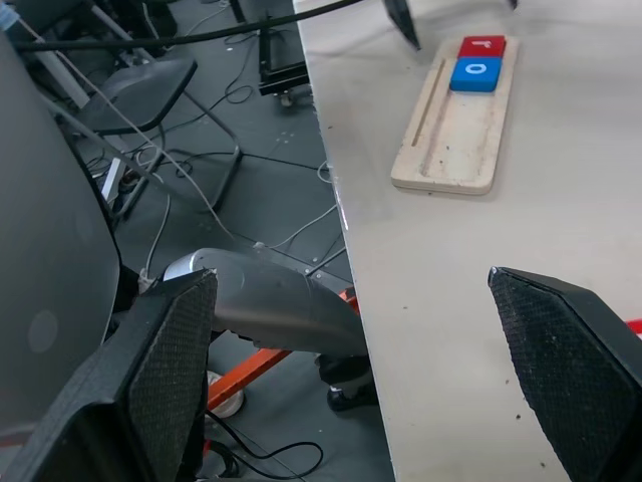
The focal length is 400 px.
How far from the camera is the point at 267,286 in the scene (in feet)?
1.549

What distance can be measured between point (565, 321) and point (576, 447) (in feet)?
0.074

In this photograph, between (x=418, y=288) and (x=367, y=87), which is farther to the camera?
(x=367, y=87)

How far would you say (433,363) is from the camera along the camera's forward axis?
182mm

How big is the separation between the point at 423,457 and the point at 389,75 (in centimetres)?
28.4

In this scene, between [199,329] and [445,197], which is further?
[445,197]

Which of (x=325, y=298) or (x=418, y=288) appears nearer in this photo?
(x=418, y=288)

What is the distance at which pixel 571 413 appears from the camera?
0.072m

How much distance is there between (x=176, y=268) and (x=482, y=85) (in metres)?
0.329

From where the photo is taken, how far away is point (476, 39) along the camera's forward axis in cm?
31.8

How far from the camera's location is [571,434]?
2.84 inches

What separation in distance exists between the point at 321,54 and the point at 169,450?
385mm

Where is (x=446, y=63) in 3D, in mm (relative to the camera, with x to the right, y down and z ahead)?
(105, -143, 315)

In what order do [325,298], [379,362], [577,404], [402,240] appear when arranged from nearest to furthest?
[577,404], [379,362], [402,240], [325,298]

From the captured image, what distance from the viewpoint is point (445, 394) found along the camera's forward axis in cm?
17.2

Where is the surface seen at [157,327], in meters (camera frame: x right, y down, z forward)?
(-0.027, 0.015, 0.068)

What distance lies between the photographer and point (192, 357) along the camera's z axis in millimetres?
84

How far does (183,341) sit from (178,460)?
0.022 m

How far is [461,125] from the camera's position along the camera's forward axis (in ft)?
0.886

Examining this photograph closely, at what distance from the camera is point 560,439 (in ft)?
0.247

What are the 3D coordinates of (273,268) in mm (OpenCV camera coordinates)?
(-54, 34, 506)

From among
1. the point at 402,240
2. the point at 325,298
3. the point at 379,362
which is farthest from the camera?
the point at 325,298

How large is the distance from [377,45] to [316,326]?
352 millimetres
